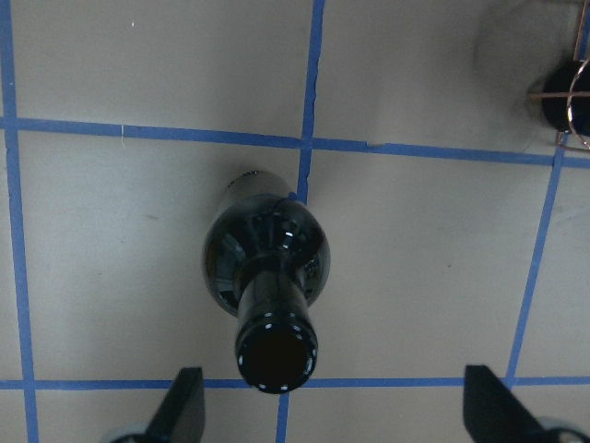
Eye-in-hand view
[request] What's the camera depth reading for the surface at [127, 97]?
[reply] 34.6 cm.
[request] Do you think the surface at [281, 281] or the surface at [147, 91] is closer to the camera?
[reply] The surface at [281, 281], it seems.
[request] Please report the distance between the lens and the surface at [135, 154].
[reply] It's 35.7 cm away.
[request] So how far away from us is the surface at [126, 172] in this picture?
[reply] 36.0 cm or so.
[request] When you look at this picture and think about how far things are from the camera, which would you say is nearer, the surface at [537, 403] or the surface at [301, 226]?
[reply] That's the surface at [301, 226].
[request] So how far is the surface at [135, 154] from the surface at [281, 281]?
[reply] Roughly 23.8 cm.
[request] How far is the surface at [127, 97] from the surface at [126, 172]?
[reply] I get 6.1 cm.
